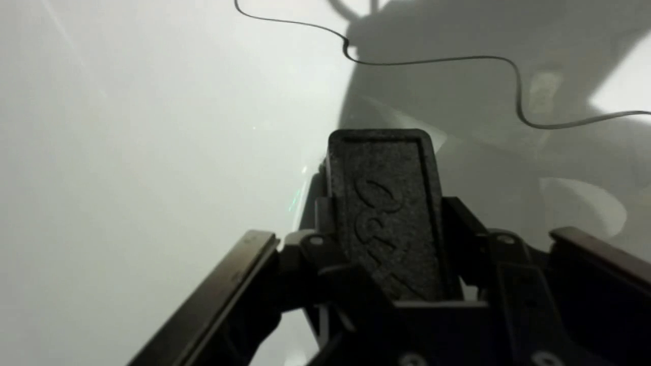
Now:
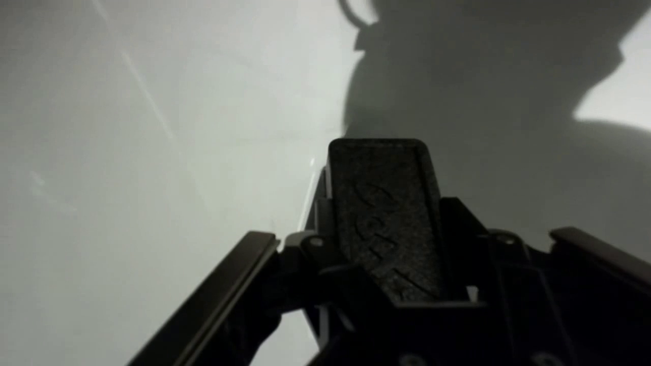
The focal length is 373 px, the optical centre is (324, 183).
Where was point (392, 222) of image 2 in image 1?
moved
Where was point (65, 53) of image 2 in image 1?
out of view
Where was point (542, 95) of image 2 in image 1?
out of view
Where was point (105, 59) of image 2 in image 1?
out of view
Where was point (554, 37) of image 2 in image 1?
out of view
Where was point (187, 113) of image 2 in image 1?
out of view
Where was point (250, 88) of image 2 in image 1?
out of view
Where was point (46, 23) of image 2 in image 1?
out of view
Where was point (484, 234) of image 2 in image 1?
on the gripper
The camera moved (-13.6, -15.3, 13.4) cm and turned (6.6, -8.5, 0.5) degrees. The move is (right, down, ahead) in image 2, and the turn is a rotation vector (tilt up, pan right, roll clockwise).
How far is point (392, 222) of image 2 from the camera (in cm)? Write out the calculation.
Match in image 1: it moved, so can't triangulate
Estimated depth ≈ 15.1 cm
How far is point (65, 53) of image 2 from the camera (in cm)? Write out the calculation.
Match in image 1: out of view, so can't triangulate
Estimated depth ≈ 31.9 cm
